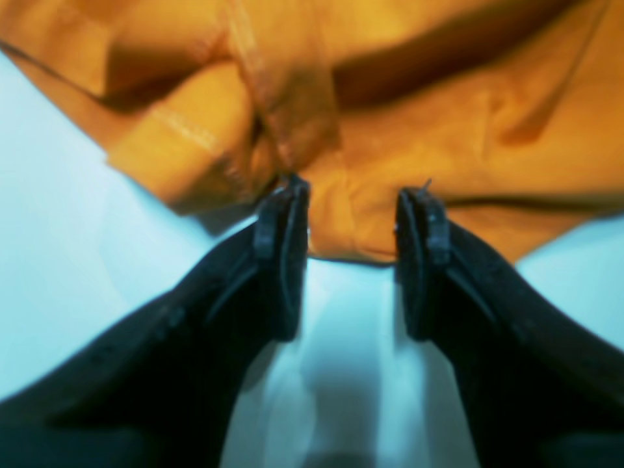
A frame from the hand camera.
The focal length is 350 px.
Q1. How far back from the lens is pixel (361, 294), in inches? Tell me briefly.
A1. Looking through the camera, pixel (361, 294) is about 5 in away.

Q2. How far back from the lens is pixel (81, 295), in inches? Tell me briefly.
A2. Looking through the camera, pixel (81, 295) is about 5 in away.

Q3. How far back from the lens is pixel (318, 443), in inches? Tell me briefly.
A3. Looking through the camera, pixel (318, 443) is about 5 in away.

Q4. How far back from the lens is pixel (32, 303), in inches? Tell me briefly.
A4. Looking through the camera, pixel (32, 303) is about 5 in away.

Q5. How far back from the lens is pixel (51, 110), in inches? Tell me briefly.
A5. Looking through the camera, pixel (51, 110) is about 5 in away.

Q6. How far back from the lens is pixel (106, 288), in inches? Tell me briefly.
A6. Looking through the camera, pixel (106, 288) is about 5 in away.

